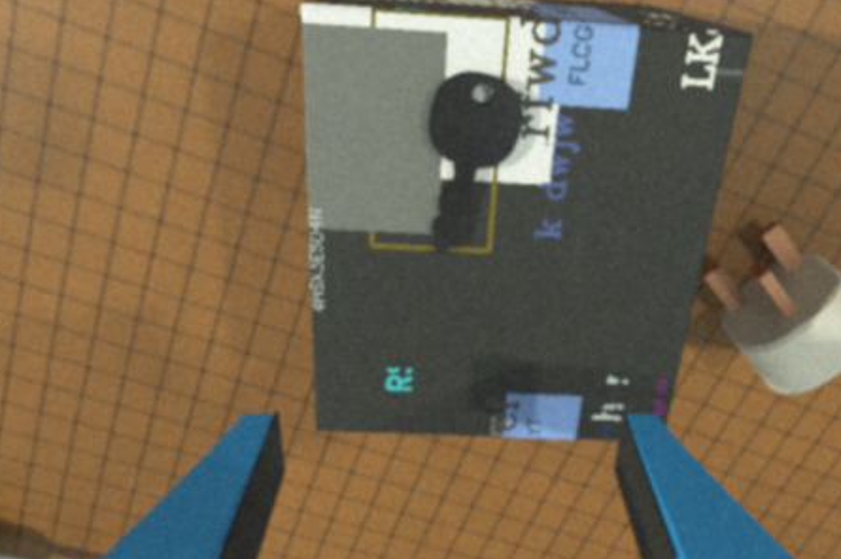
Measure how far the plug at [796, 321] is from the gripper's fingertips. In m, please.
0.133 meters
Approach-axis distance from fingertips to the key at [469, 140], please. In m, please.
0.031 meters
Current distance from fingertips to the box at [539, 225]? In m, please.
0.050 meters
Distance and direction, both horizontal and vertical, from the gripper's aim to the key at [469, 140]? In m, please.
0.004 meters to the right, 0.050 meters up
